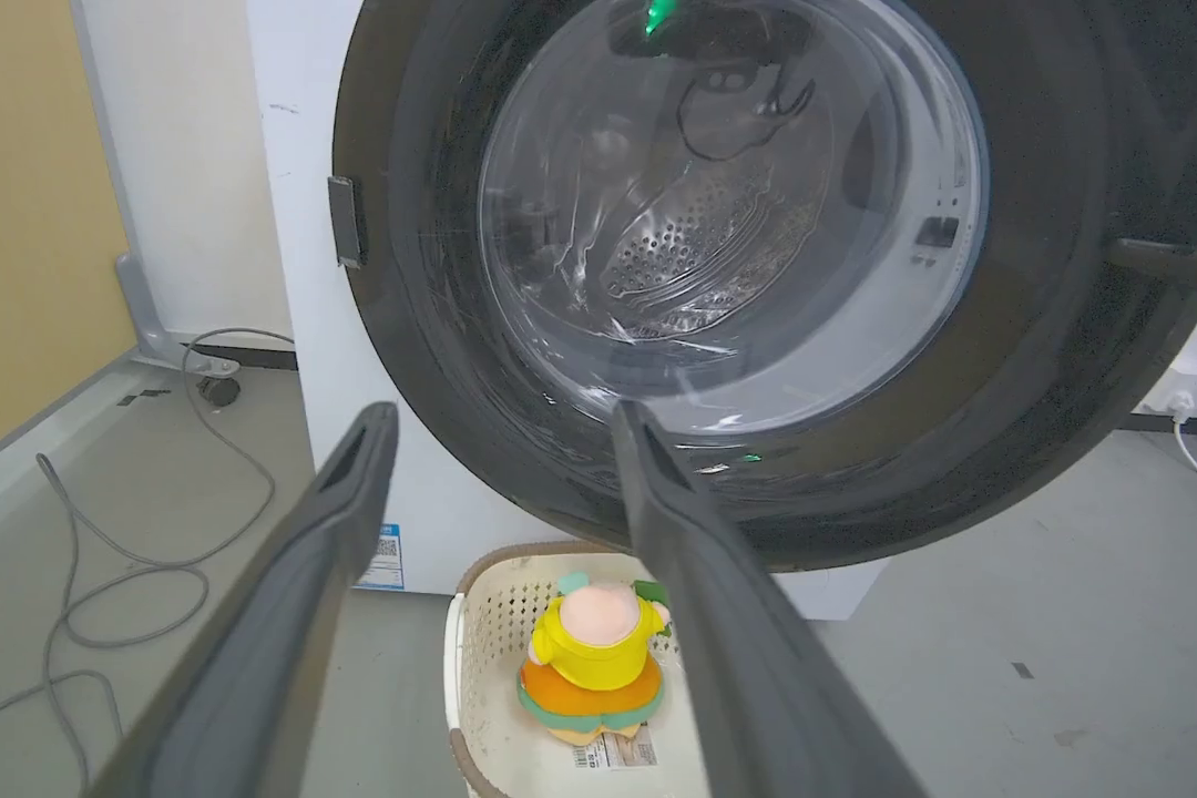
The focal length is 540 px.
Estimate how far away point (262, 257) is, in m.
0.991
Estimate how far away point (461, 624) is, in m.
0.474
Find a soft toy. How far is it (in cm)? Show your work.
Pixel: (587, 679)
Edge pixels: (570, 743), (625, 584)
Size in pixels = sqrt((625 - 570)**2 + (743 - 584)**2) = 168 px
Physical size ~ 16.4 cm
Distance from the camera = focal length * physical size / size in pixels = 540 * 16.4 / 168 = 52.7 cm
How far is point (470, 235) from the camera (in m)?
0.416
